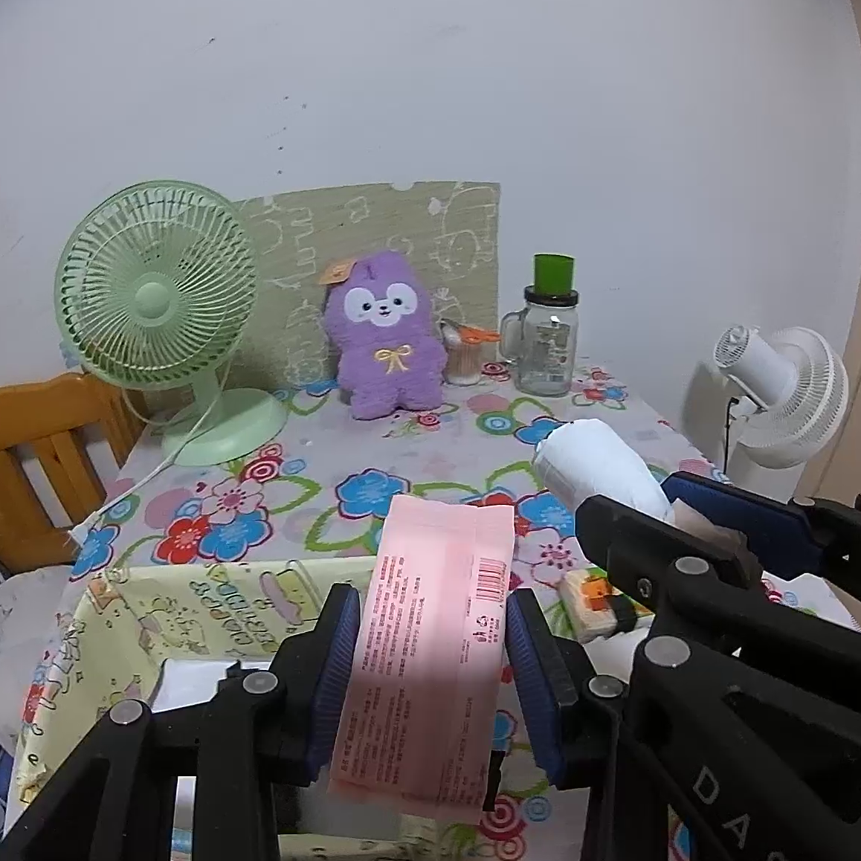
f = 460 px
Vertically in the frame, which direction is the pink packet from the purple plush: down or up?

down

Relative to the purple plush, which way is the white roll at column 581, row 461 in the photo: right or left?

right

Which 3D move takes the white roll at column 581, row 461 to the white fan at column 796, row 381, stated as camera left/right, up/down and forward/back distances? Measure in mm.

right 623 mm, then up 174 mm, then forward 482 mm

